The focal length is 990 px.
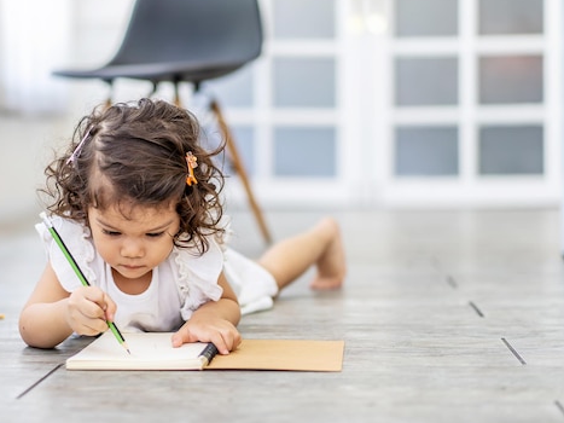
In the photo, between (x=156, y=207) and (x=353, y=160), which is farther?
(x=353, y=160)

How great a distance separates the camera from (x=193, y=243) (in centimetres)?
132

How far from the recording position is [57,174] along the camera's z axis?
1.28 m

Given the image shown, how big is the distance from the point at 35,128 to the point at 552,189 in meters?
2.35

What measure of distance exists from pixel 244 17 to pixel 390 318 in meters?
1.67

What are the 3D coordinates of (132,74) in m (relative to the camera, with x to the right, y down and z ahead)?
(-0.39, -0.35, 2.56)

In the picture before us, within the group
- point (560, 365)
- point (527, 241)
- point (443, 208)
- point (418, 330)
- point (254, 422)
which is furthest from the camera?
point (443, 208)

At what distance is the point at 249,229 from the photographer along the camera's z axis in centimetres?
337

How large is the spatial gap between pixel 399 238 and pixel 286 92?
1794 mm

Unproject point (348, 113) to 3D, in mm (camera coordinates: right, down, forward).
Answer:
(307, -455, 4588)

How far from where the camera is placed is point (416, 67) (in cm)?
459

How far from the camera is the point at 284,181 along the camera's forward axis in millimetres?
4637

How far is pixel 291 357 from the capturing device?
1.18 meters

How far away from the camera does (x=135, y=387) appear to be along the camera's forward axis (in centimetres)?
103

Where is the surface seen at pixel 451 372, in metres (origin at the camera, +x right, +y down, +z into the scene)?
(0.19, 0.18, 1.11)

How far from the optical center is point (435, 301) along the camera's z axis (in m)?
1.70

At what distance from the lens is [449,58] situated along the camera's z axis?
4.58m

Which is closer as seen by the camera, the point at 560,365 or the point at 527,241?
the point at 560,365

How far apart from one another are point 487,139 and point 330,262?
9.22 feet

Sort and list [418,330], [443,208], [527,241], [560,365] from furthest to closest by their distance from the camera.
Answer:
[443,208]
[527,241]
[418,330]
[560,365]

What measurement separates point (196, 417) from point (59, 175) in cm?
48

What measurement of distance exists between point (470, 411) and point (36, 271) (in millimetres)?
1423

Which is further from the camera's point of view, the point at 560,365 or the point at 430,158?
the point at 430,158
